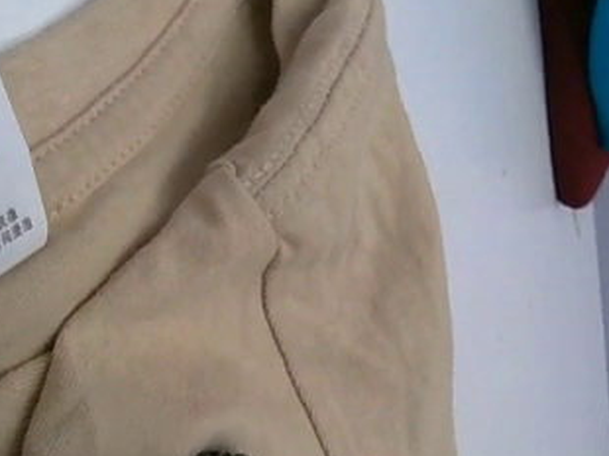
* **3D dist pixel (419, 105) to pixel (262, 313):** 148 millimetres
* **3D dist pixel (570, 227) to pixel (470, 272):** 253 millimetres
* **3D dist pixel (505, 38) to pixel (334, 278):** 266 millimetres
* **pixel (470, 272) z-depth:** 330 millimetres
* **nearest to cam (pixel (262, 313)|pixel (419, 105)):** Pixel (262, 313)
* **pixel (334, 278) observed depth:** 183 millimetres
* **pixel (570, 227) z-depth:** 553 millimetres
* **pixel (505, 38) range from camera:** 407 millimetres
